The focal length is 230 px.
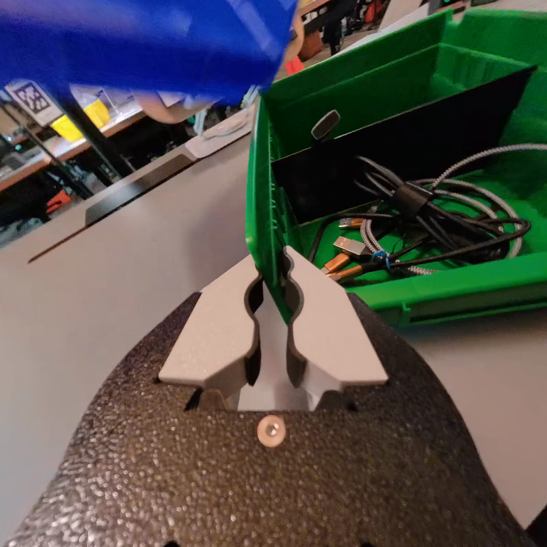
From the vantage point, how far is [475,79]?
0.694 feet

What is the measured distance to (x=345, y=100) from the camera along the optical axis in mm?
290

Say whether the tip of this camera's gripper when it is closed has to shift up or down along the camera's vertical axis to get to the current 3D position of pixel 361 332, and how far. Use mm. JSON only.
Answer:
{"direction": "down", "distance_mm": 35}

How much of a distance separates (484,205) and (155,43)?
263mm

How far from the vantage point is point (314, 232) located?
0.775ft

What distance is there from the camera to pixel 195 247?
0.976ft

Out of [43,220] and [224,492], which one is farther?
[43,220]

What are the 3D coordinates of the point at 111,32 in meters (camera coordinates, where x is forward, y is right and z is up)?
(0.132, -0.093, 0.139)

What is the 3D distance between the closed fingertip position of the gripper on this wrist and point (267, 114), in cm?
22.0

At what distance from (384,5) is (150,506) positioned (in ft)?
20.032

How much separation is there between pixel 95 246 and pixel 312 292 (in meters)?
0.436

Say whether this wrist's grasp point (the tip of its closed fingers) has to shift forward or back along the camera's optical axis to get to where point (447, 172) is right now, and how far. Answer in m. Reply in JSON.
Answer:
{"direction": "forward", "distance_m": 0.037}

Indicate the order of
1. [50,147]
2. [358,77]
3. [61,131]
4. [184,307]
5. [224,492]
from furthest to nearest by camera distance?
1. [50,147]
2. [61,131]
3. [358,77]
4. [184,307]
5. [224,492]

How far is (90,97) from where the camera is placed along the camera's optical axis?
156.1 cm

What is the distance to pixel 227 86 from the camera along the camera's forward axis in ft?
0.617

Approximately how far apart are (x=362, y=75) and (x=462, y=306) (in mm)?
293

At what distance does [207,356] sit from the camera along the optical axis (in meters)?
0.071

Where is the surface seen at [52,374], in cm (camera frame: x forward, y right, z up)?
(23.5, -22.6, -10.3)

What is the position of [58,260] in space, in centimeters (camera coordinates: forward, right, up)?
(40.0, -37.4, 2.3)

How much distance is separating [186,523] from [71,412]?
0.241 meters

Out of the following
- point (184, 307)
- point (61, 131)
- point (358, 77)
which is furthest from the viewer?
point (61, 131)

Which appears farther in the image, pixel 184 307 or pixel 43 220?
pixel 43 220

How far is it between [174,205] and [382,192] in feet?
1.097

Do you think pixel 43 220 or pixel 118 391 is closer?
pixel 118 391

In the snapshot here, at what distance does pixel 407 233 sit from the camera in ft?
0.651

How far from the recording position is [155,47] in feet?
0.481

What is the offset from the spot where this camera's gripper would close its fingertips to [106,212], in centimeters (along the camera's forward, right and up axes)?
(31.6, -34.0, 11.0)
